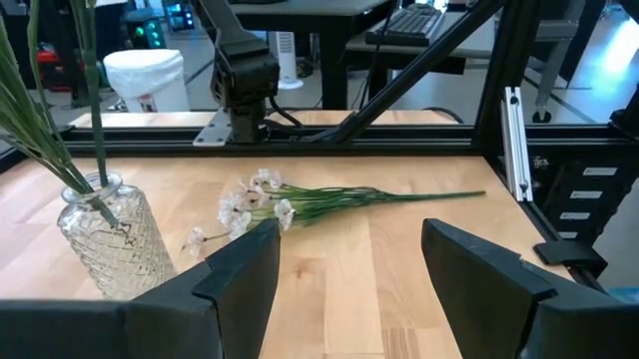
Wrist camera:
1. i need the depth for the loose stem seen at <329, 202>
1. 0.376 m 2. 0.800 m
1
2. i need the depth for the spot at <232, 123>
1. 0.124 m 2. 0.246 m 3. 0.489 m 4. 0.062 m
3
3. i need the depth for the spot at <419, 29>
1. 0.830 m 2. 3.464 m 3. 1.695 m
1
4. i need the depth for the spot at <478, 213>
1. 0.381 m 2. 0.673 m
1
